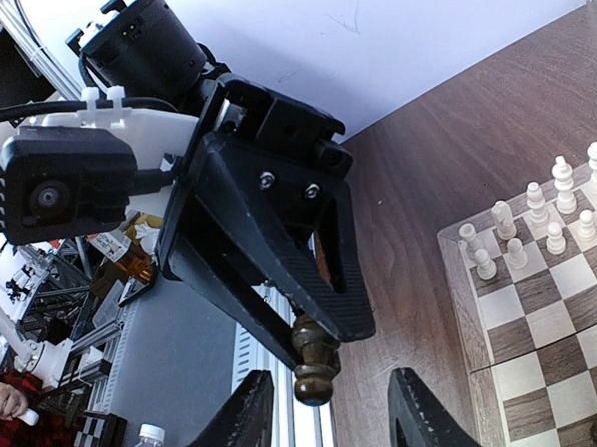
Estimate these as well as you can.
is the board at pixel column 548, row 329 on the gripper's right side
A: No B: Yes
B
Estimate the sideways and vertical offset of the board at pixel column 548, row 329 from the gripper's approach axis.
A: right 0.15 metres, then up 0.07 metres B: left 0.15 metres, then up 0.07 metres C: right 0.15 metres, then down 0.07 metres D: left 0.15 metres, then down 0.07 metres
C
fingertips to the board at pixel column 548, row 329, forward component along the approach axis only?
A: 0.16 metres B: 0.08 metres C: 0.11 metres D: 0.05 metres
B
